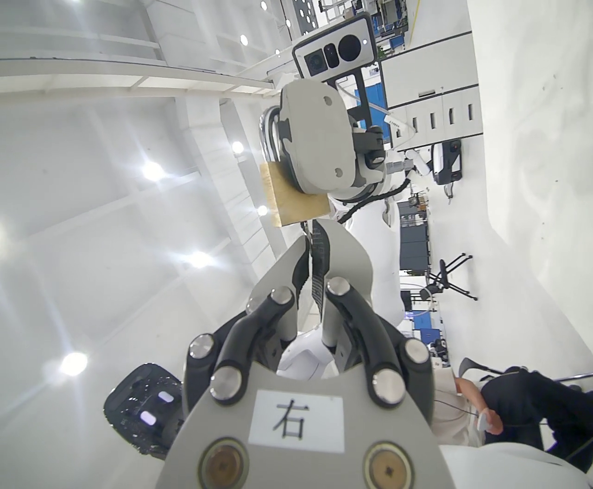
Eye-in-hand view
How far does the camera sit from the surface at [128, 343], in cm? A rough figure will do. Looks like 256 cm.
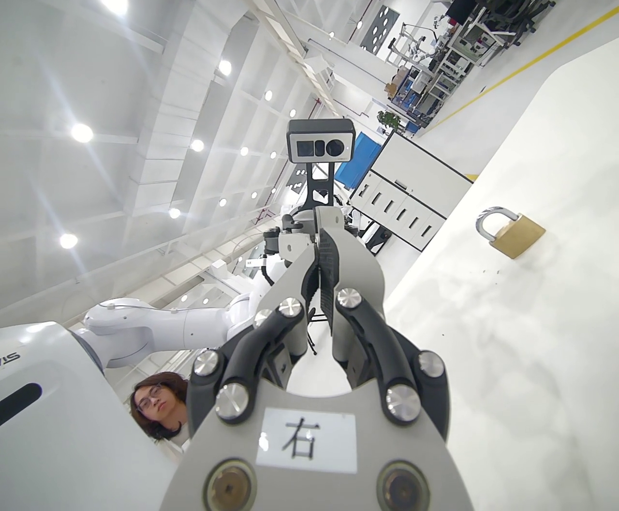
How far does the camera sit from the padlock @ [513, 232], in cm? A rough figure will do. Looks like 25 cm.
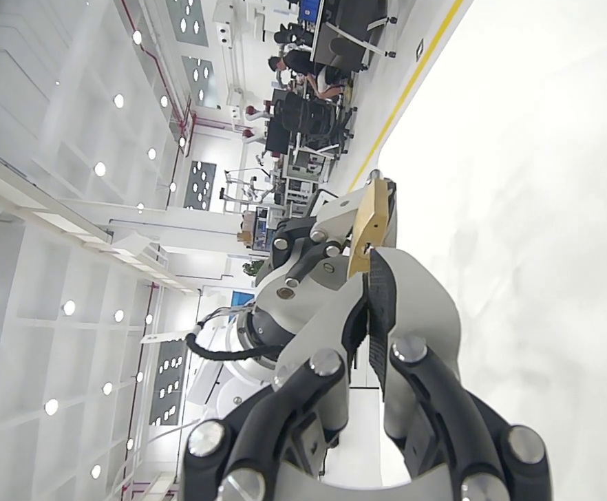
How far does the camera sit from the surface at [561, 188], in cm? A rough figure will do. Looks like 20 cm.
